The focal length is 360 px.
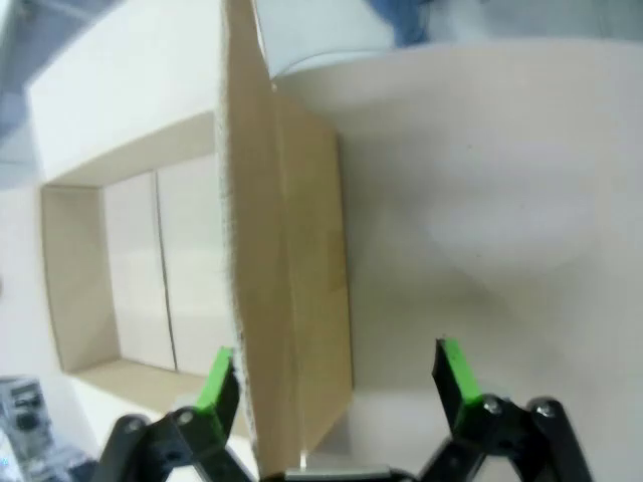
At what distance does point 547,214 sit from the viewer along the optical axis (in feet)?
0.790

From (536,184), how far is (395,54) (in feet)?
0.528

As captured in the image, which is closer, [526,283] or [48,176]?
[526,283]

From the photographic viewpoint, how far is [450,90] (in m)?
0.266

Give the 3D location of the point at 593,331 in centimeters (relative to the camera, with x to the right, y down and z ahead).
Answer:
(21.4, 6.5, 22.6)

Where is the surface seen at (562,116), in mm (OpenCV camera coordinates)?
(190, -105, 231)

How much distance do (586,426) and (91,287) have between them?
0.574 m

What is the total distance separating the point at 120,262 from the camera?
429 millimetres

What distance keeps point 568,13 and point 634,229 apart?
1.112m

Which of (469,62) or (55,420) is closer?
(469,62)

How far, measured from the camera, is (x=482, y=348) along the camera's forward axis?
264 millimetres

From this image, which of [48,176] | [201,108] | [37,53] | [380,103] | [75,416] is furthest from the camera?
[37,53]

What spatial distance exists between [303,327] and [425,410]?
15.3 cm

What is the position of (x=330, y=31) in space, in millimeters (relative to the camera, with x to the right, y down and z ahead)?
(27, -783, 1148)

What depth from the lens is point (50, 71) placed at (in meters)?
0.294

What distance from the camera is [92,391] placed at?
0.335 meters

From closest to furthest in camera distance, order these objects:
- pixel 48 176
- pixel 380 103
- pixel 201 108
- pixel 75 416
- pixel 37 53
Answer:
pixel 201 108 < pixel 380 103 < pixel 48 176 < pixel 75 416 < pixel 37 53

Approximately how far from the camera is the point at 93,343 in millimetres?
409

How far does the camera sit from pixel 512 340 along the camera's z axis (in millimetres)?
253

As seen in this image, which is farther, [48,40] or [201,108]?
[48,40]

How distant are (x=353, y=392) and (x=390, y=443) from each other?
0.204 feet

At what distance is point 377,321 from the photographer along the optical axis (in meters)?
0.298

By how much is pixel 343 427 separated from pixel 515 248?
221 mm
